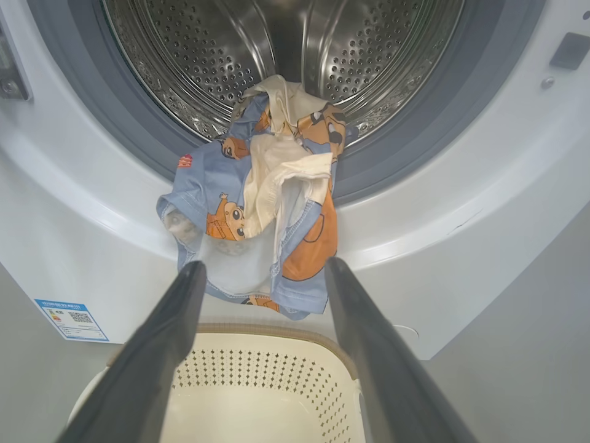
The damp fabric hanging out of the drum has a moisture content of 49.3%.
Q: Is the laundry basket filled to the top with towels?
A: No, it isn't.
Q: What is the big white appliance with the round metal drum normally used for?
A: Washing laundry
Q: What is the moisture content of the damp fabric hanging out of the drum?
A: Its moisture content is 49.3%.
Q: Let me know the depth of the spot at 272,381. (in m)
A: 0.411 m
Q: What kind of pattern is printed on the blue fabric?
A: It has orange-brown cartoon animal characters printed on it.
